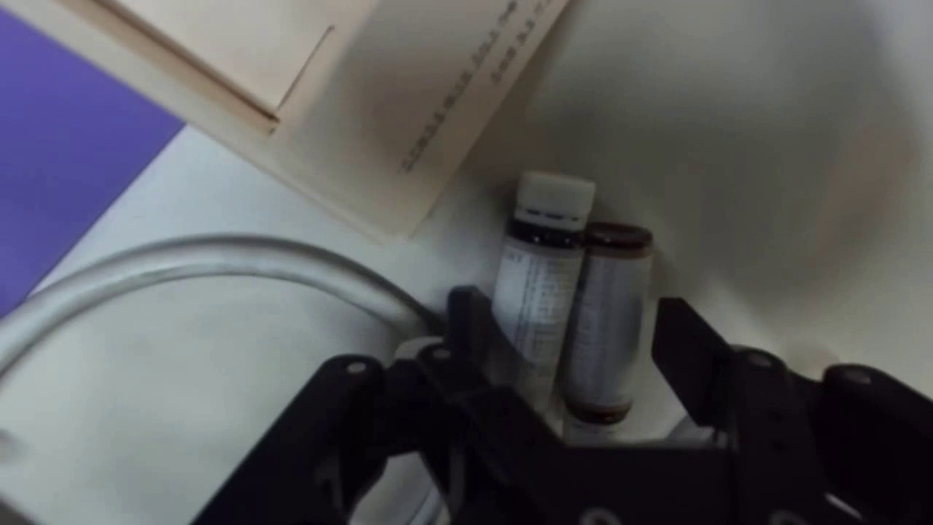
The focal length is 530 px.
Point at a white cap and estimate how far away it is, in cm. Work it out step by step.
Pixel: (555, 195)
Edges: (518, 193), (591, 207)
Size in the image = √((591 − 518)² + (207 − 193)²) = 74 px
True size ≈ 2.1 cm
Distance from the camera = focal length × true size / size in the image = 530 × 2.1 / 74 = 15.0 cm
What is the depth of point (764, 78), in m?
0.19
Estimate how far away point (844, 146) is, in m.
0.21
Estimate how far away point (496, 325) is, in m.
0.16
